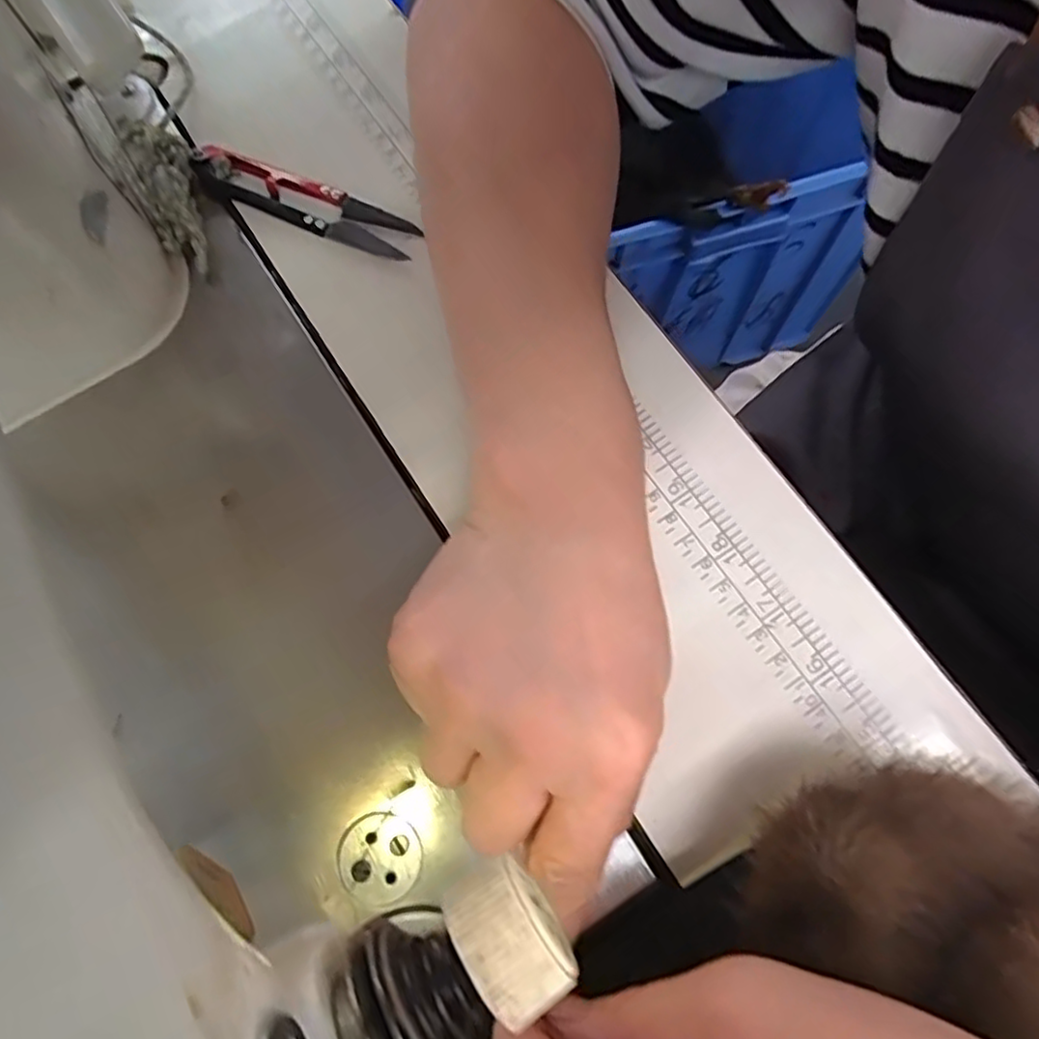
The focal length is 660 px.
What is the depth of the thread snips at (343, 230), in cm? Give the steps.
Edge pixels: (193, 154), (421, 236)
Physical span ≈ 10.8 cm
Span in the image = √((421 − 193)² + (236 − 154)²) = 242 px
Distance from the camera = focal length × physical span / span in the image = 660 × 10.8 / 242 = 29.5 cm
